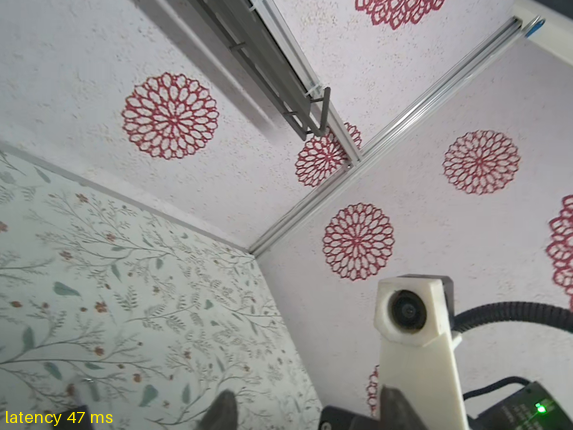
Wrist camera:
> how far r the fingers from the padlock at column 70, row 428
I estimate 34.2 centimeters.
